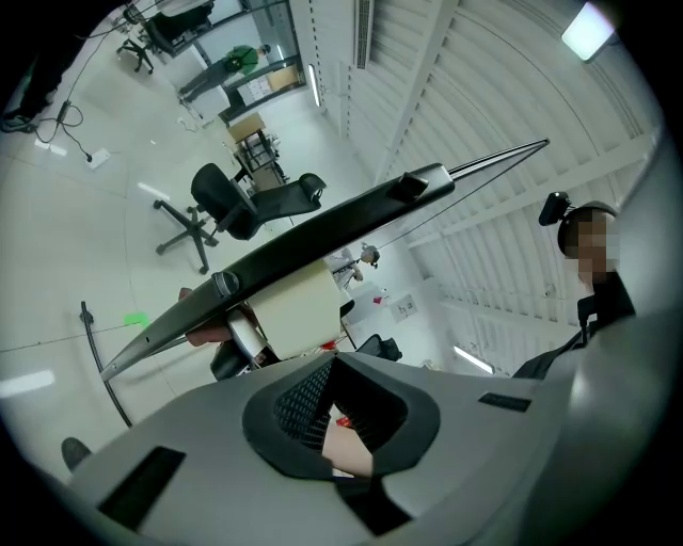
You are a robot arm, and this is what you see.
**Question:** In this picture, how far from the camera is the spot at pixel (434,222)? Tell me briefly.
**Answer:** Roughly 2.45 m.

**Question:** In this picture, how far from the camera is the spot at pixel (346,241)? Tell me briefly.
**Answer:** Roughly 0.16 m.

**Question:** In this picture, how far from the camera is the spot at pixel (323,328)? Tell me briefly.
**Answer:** Roughly 0.18 m.

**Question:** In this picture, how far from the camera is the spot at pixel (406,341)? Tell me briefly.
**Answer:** Roughly 3.38 m.

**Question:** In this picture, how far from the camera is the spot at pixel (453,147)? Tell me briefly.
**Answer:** Roughly 1.37 m.

